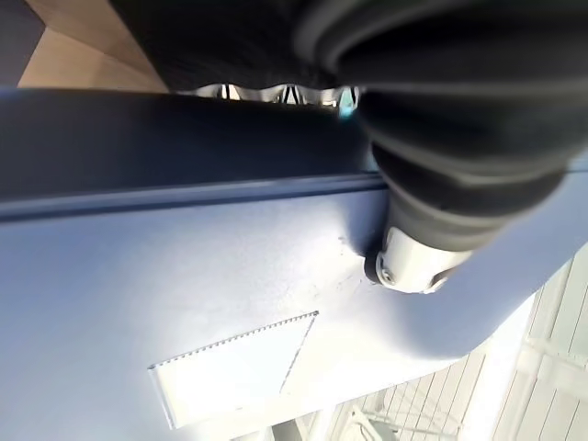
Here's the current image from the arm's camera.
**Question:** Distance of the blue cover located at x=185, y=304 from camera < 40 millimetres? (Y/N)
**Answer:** N

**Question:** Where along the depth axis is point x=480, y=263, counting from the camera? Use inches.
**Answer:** 5 inches

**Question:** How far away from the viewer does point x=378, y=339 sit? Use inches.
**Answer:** 6 inches

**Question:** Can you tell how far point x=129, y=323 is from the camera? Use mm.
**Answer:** 79 millimetres

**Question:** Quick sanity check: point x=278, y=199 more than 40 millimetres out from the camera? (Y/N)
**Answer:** Y

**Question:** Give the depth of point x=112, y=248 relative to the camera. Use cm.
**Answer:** 6 centimetres

